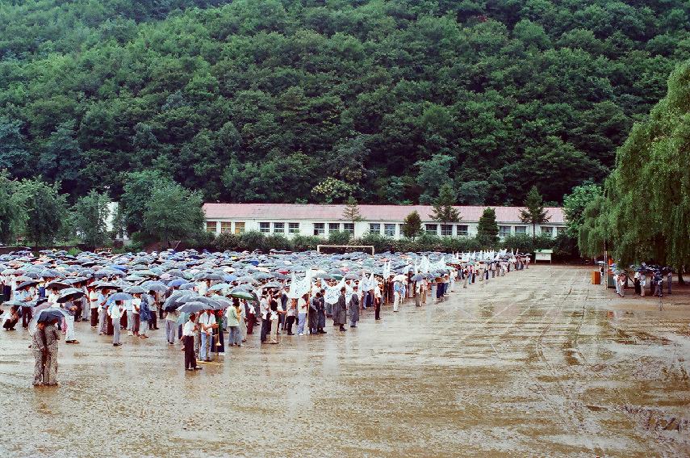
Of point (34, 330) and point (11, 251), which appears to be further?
point (11, 251)

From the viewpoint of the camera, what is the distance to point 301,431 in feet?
43.0

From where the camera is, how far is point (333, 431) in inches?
518

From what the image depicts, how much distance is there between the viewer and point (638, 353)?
21.2 metres

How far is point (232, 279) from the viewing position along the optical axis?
28.9 m

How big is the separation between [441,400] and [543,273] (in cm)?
4775

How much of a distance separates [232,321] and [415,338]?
17.4 feet

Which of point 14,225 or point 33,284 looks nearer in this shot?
point 33,284

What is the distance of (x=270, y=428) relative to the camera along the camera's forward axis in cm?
1331

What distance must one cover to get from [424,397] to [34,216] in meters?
57.7

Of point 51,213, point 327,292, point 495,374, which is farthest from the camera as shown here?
point 51,213

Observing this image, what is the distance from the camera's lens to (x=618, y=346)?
22594 millimetres

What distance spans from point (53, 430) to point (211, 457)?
2884 millimetres

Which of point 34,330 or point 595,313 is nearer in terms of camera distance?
point 34,330

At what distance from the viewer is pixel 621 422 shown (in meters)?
13.7

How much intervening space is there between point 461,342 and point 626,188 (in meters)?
11.6

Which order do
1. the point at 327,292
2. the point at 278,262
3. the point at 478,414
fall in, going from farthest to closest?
the point at 278,262, the point at 327,292, the point at 478,414

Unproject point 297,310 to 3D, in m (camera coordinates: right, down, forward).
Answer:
(-1.37, 2.35, 25.48)

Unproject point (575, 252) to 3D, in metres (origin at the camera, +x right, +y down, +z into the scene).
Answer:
(20.26, 2.05, 77.69)

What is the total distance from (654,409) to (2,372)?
41.4ft

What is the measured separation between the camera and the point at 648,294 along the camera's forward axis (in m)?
41.1

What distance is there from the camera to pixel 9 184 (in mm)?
65062

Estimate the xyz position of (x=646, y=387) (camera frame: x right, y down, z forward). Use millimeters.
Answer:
(5685, 2979, 16672)
